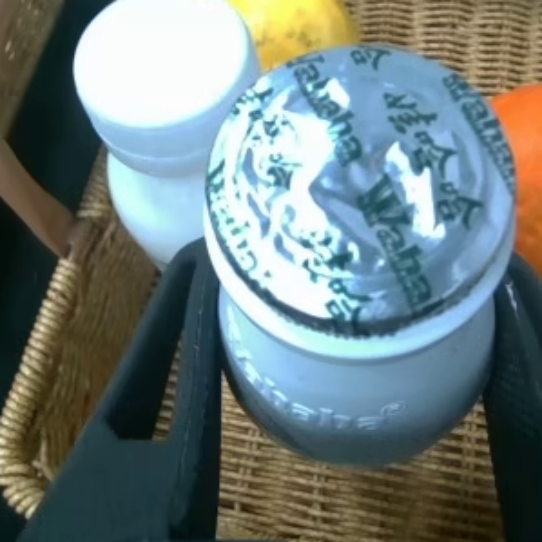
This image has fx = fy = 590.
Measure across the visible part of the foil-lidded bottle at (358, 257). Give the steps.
Physical span ≈ 6.4 cm
Endpoints: (358, 46), (358, 464)
Span in pixels = 464 - 46 = 418 px
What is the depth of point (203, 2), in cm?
12.7
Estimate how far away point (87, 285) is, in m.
0.215
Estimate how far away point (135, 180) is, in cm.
14.5
